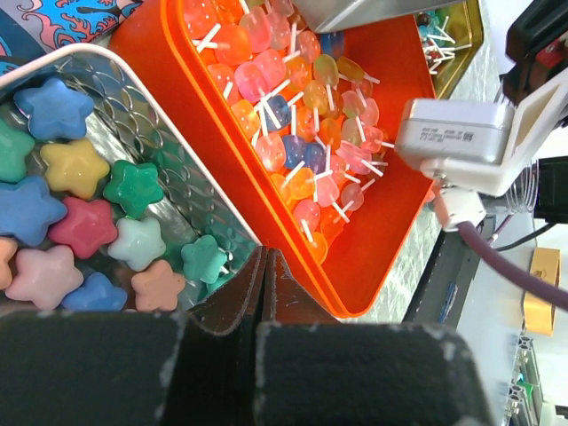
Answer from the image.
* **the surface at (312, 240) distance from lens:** 24 cm
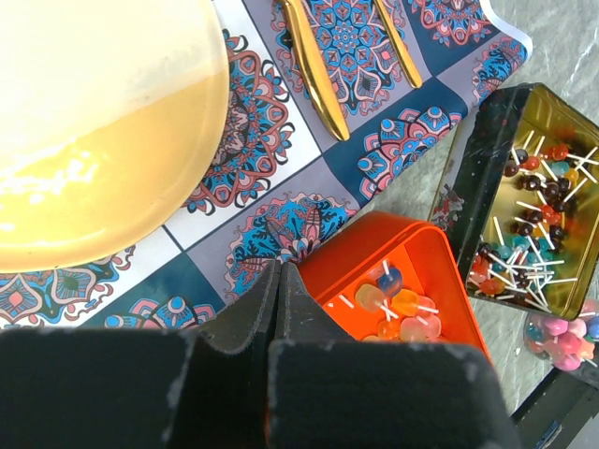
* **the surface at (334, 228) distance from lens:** 26 cm
